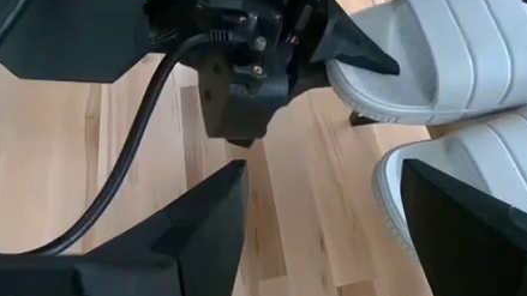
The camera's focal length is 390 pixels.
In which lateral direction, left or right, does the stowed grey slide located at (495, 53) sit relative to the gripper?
right

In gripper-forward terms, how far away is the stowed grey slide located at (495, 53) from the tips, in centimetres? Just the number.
15.5

